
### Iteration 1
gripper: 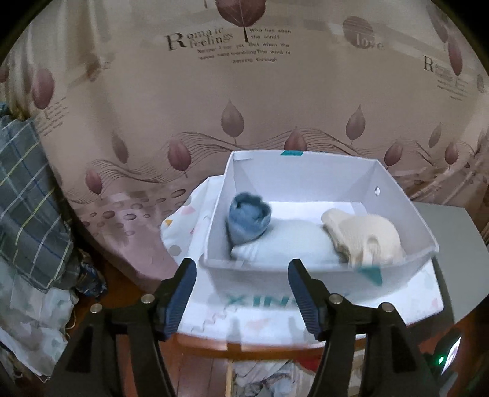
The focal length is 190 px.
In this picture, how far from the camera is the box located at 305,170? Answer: In this image, the depth of the box located at 305,170 is roughly 33.4 centimeters.
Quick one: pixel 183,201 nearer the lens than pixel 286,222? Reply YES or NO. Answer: NO

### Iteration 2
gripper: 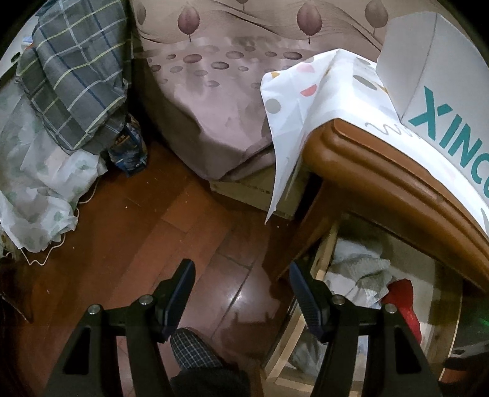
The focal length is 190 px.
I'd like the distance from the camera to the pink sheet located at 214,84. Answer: The pink sheet located at 214,84 lies at roughly 41.9 centimeters from the camera.

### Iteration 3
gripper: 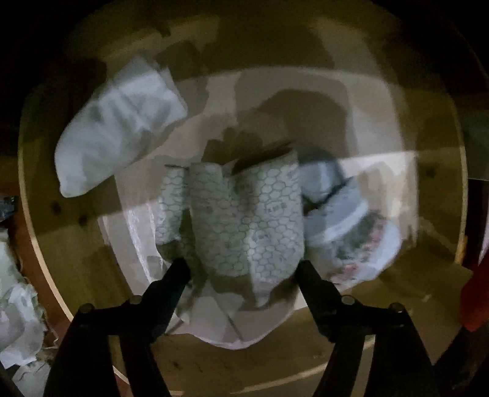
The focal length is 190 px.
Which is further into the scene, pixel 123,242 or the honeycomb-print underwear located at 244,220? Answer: In terms of distance to the camera, between pixel 123,242 and the honeycomb-print underwear located at 244,220 the larger belongs to pixel 123,242.

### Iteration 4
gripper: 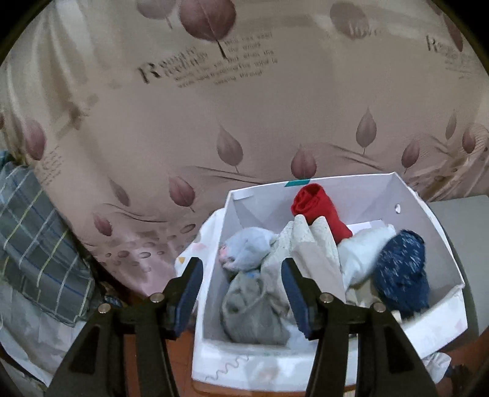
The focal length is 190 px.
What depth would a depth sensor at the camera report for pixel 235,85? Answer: The distance from the camera to pixel 235,85 is 26.7 centimeters.
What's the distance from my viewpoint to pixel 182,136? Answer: Pixel 182,136 sits 34.3 centimeters from the camera.
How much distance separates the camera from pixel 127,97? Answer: The distance between the lens and pixel 127,97 is 26.7 centimeters.
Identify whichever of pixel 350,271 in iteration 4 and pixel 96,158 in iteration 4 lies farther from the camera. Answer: From the camera's viewpoint, the farther of pixel 350,271 in iteration 4 and pixel 96,158 in iteration 4 is pixel 96,158 in iteration 4.
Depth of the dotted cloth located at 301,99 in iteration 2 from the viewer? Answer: The distance between the camera and the dotted cloth located at 301,99 in iteration 2 comes out to 33.4 centimeters.
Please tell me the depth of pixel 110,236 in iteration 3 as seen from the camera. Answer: Pixel 110,236 in iteration 3 sits 12.3 centimeters from the camera.
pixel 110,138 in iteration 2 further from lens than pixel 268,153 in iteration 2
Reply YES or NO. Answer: YES
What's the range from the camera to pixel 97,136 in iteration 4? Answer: Seen from the camera, pixel 97,136 in iteration 4 lies at a depth of 30.3 centimeters.
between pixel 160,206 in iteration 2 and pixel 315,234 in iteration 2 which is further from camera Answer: Of pixel 160,206 in iteration 2 and pixel 315,234 in iteration 2, the more distant from the viewpoint is pixel 160,206 in iteration 2.
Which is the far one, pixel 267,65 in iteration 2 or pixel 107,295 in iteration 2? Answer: Of pixel 267,65 in iteration 2 and pixel 107,295 in iteration 2, the more distant from the viewpoint is pixel 107,295 in iteration 2.
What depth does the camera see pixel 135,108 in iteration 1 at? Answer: Seen from the camera, pixel 135,108 in iteration 1 lies at a depth of 33.3 centimeters.
